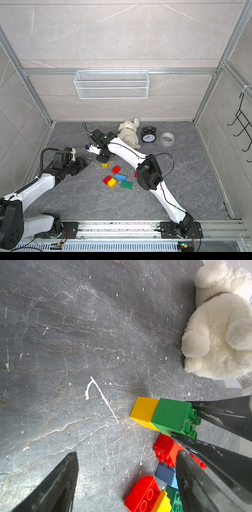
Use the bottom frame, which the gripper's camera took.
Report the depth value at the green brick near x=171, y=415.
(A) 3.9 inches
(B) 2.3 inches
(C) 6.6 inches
C
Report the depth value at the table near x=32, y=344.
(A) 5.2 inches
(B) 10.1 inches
A
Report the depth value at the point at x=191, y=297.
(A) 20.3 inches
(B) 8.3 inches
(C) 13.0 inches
C
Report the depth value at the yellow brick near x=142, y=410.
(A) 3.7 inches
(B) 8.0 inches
B
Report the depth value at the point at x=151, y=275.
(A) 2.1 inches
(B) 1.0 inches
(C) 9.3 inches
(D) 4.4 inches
C
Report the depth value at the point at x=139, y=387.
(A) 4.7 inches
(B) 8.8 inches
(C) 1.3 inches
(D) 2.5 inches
B
